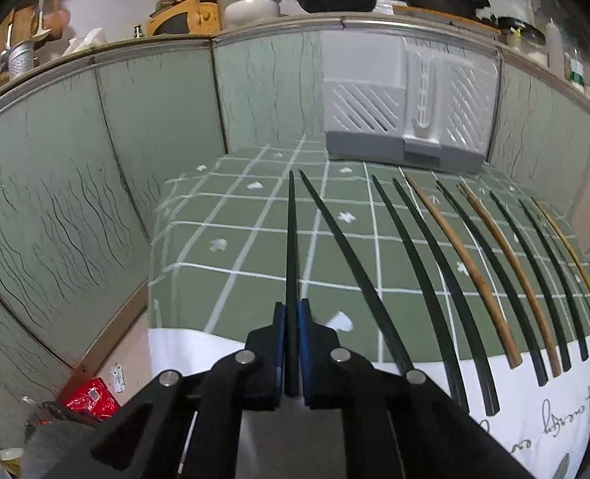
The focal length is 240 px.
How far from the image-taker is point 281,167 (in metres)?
0.29

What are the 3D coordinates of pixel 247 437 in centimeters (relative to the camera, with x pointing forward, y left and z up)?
(8.1, 2.1, -8.9)

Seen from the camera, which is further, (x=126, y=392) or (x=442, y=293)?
(x=126, y=392)

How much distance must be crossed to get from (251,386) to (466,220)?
23.4 centimetres

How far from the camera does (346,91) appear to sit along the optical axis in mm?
252

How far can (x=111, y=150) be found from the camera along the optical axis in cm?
44.2

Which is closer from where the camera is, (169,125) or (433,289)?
(433,289)

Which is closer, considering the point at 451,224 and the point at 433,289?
the point at 433,289

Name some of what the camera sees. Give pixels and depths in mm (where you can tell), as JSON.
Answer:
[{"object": "red packet", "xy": [91, 396]}, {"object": "green checked cloth", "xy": [249, 242], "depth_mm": 185}]

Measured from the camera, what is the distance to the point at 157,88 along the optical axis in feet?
1.66

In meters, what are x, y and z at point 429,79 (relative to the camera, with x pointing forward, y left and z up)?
(0.216, -0.166, 0.200)

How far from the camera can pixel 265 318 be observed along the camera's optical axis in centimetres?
13.3

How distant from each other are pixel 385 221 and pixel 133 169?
626mm

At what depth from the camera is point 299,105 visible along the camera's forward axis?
0.67 meters

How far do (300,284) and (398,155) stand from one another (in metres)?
0.23

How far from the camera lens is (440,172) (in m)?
0.28

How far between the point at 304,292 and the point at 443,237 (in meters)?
0.13

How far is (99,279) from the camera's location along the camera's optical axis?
1.562ft
